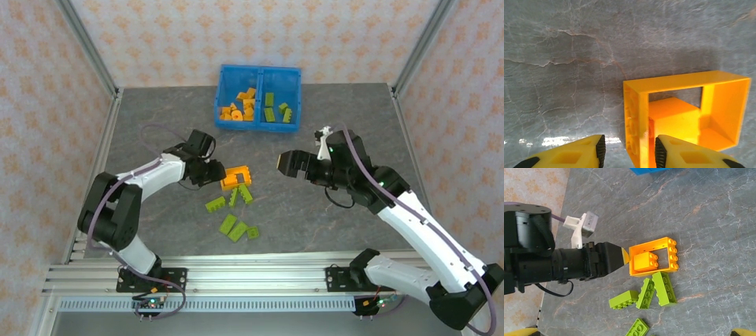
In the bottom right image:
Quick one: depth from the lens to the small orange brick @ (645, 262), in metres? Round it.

Somewhere near 0.39 metres.

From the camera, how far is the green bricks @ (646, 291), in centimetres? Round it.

The camera is 38 centimetres from the green bricks @ (646, 291).

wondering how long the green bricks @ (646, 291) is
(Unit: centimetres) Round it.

Probably 6 centimetres.

